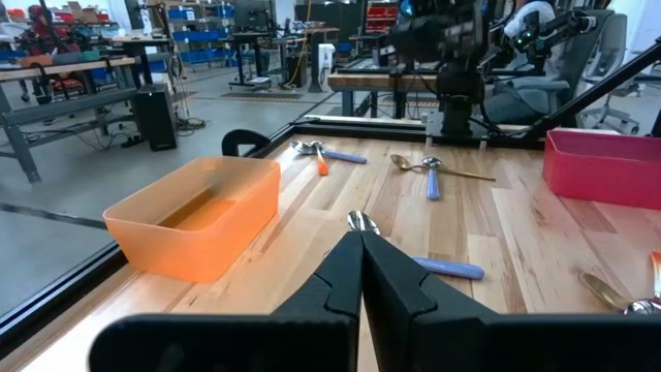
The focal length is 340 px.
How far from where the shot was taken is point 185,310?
30.8 cm

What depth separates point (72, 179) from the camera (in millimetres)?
2761

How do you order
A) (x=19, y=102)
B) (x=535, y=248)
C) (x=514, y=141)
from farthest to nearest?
1. (x=19, y=102)
2. (x=514, y=141)
3. (x=535, y=248)

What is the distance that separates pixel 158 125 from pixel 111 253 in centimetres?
349.5

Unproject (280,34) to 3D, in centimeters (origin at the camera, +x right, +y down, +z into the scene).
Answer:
(-75.9, -224.2, 484.1)

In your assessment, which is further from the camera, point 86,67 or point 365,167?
point 86,67

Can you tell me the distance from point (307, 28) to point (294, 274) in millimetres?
4596

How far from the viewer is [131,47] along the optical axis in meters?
3.468

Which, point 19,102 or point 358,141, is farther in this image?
point 19,102

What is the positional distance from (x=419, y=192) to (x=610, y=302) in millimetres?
260

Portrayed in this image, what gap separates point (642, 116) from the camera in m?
3.266

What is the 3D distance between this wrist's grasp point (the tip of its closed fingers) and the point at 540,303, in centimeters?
27.9

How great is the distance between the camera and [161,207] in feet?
1.350

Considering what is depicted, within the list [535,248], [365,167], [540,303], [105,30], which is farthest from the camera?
[105,30]

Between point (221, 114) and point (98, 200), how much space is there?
7.540 ft

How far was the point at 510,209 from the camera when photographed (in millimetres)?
459

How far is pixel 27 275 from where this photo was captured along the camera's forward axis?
5.496 ft

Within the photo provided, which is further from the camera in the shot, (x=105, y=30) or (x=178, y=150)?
(x=105, y=30)

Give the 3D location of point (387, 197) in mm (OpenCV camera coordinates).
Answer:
(82, 13, 498)

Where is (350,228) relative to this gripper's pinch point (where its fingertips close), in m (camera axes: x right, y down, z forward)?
(0.013, 0.031, 0.314)

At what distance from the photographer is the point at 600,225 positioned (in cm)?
41.5

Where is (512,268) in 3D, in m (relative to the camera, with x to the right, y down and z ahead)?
(0.189, 0.083, 0.348)

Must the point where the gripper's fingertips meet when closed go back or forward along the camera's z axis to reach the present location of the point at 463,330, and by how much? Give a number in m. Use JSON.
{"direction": "back", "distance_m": 0.067}

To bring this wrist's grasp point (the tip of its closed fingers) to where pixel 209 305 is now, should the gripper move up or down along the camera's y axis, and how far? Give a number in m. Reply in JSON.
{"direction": "down", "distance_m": 0.090}

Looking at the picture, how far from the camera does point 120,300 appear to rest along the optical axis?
12.56 inches

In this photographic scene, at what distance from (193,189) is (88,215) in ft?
7.385

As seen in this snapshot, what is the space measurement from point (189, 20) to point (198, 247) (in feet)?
17.218
